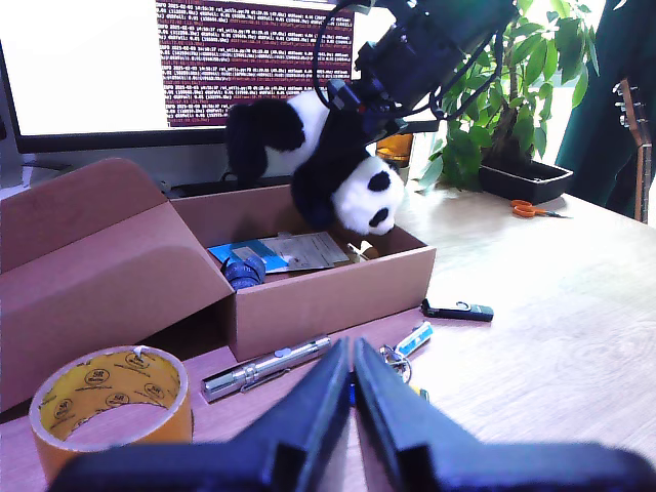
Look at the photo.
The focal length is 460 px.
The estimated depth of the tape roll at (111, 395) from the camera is 0.322 m.
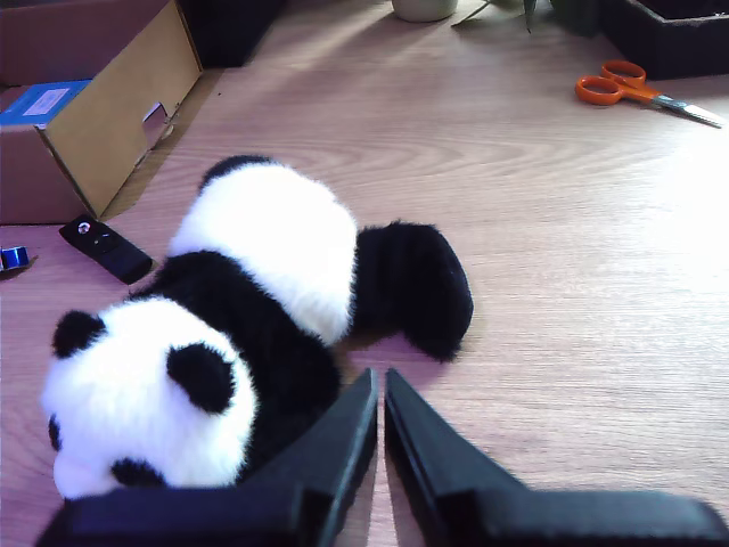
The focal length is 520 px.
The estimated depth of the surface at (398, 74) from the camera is 0.392 m.
